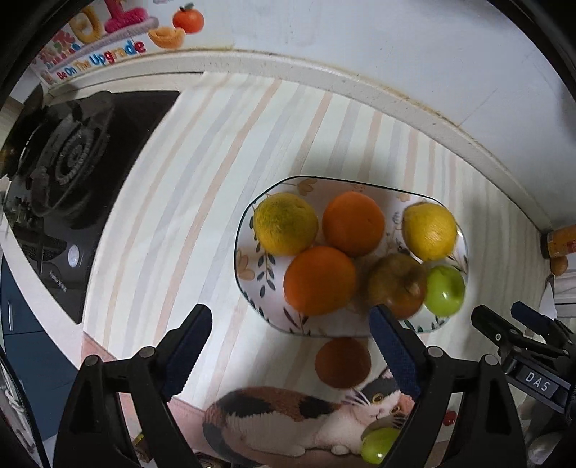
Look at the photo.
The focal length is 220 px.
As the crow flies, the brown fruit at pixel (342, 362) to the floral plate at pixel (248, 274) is 0.12 m.
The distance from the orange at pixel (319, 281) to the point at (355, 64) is 0.29 m.
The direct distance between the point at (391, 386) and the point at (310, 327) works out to 0.14 m.
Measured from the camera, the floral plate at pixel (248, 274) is 0.21 m away.
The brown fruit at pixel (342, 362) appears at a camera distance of 0.17 m.
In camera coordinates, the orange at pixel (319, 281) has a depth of 0.17 m.
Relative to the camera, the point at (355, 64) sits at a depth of 0.22 m.
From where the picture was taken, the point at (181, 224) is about 0.23 m away.
